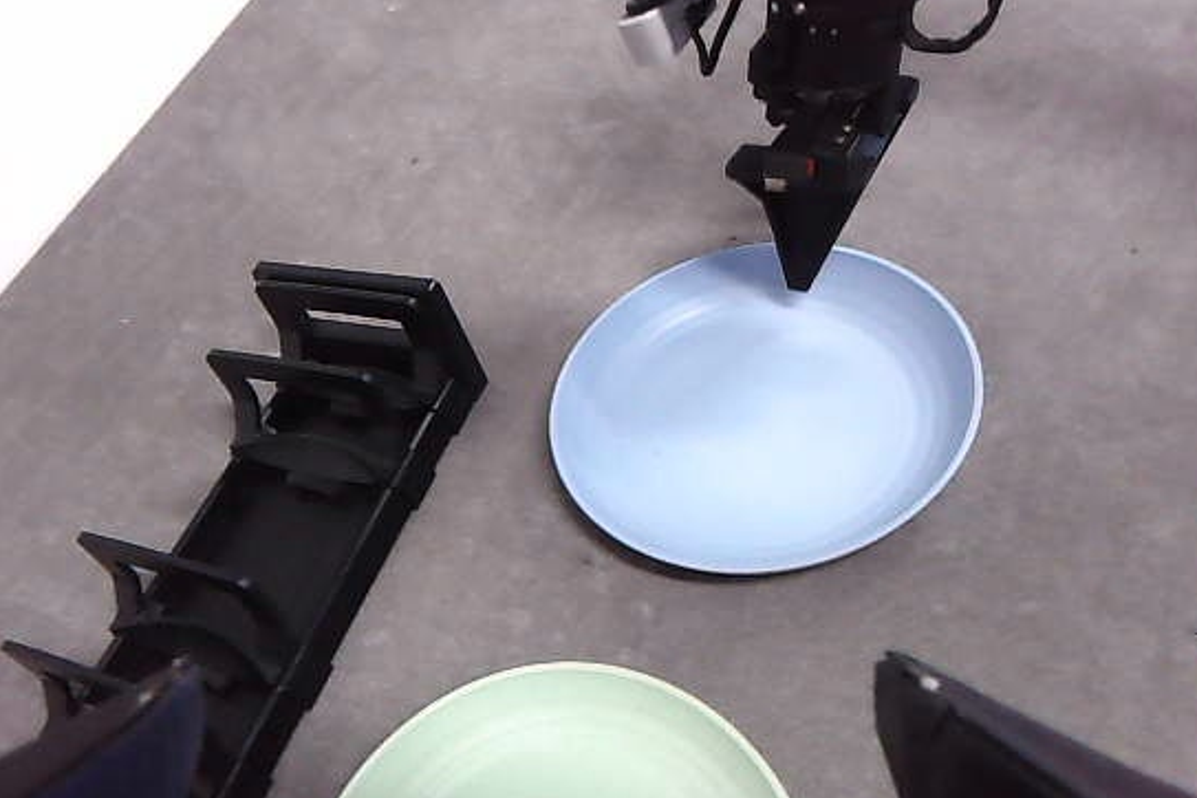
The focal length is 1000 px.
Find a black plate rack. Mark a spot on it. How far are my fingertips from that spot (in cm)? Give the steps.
Where the fingertips would meet: at (541, 690), depth ≈ 13.3 cm
Black plate rack: at (375, 378), depth ≈ 51.3 cm
Ahead = object depth − fingertip depth = 51.3 − 13.3 = 38.0 cm
Right of the fingertips ≈ -8.5 cm
Down from the fingertips ≈ -8.4 cm
Total distance = √(ahead² + right² + down²) = √(38.0² + (-8.5)² + (-8.4)²) = 39.8 cm
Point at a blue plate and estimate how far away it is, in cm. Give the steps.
Position in the image: (748, 426)
Edges: (553, 398), (978, 422)
Size in the image = √((978 − 553)² + (422 − 398)²) = 426 px
Physical size ≈ 19.9 cm
Distance from the camera = focal length × physical size ÷ size in the image = 1000 × 19.9 ÷ 426 = 46.7 cm
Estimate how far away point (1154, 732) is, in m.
0.36
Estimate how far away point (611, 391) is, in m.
0.52
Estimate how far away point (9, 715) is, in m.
0.52
